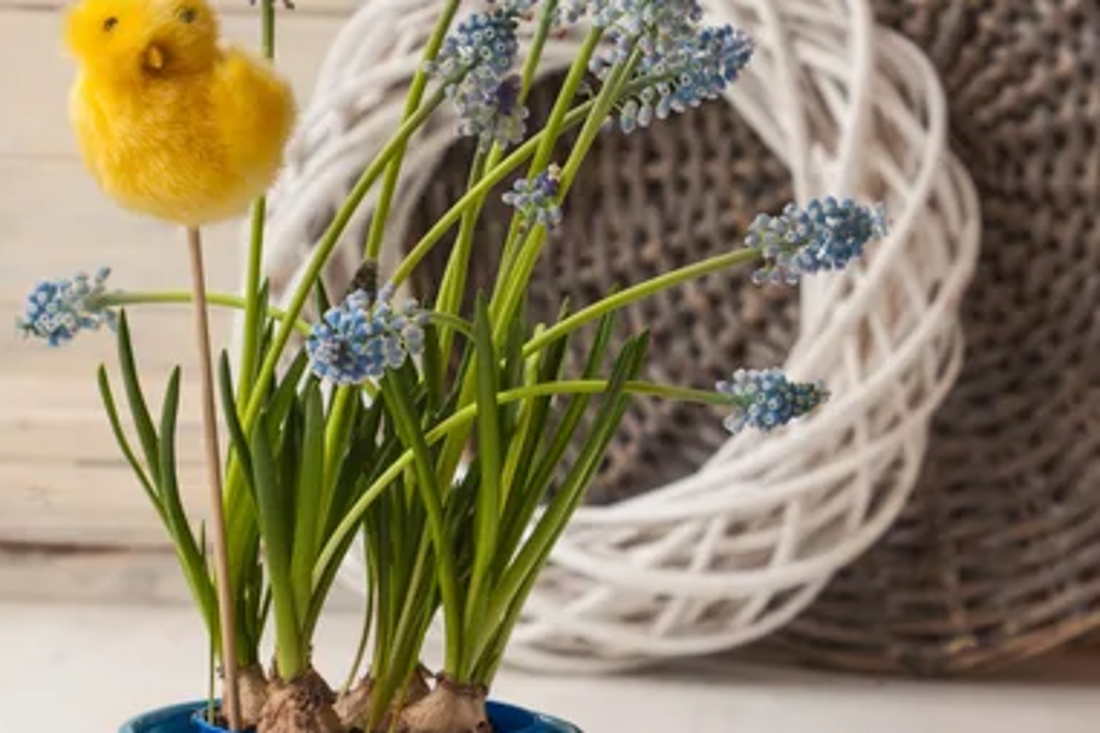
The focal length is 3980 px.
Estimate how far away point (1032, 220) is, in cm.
144.3
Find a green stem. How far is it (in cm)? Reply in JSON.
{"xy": [506, 399], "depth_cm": 86.2}
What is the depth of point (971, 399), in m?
1.454
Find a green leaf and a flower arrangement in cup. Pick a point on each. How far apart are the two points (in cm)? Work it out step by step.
Green leaf: at (564, 503), depth ≈ 87.3 cm
Flower arrangement in cup: at (394, 353), depth ≈ 80.2 cm
Offset in the image plane ≈ 5.2 cm
Depth offset = 87.3 − 80.2 = 7.1 cm
Straight-line distance = √(offset in the image plane² + depth offset²) = √(5.2² + 7.1²) = 8.8 cm
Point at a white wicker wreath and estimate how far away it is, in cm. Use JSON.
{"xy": [850, 321], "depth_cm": 133.5}
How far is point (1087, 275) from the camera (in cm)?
144.2
